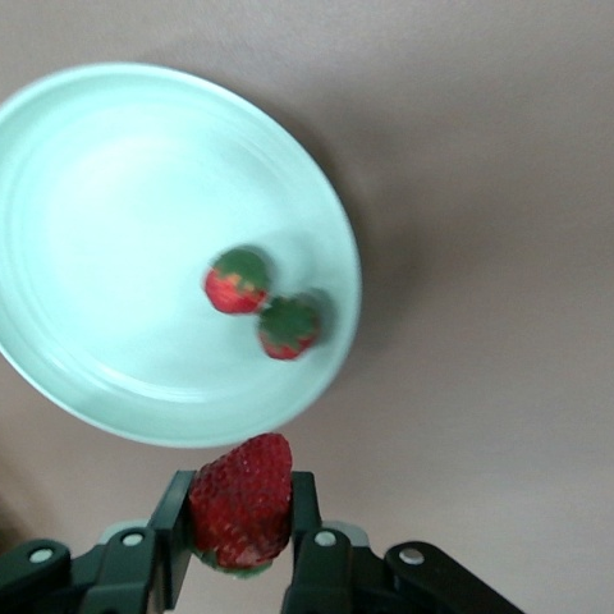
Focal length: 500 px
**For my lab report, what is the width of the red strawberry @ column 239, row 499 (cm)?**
About 2.9 cm across.

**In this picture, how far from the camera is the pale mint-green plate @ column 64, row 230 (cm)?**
25.2 cm.

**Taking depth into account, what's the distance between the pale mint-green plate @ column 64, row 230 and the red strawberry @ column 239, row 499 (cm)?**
They're about 17.7 cm apart.

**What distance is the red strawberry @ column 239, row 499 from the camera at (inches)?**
I'd say 5.4 in.

